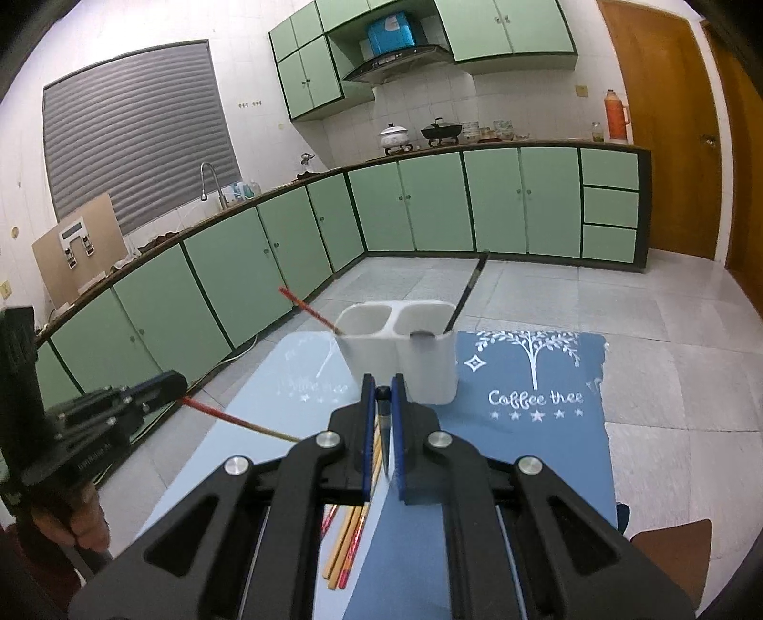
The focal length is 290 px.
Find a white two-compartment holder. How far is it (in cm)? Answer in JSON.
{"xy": [377, 343], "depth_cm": 33.7}
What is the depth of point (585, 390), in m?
0.32
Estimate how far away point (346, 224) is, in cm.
219.8
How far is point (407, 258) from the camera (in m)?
2.22
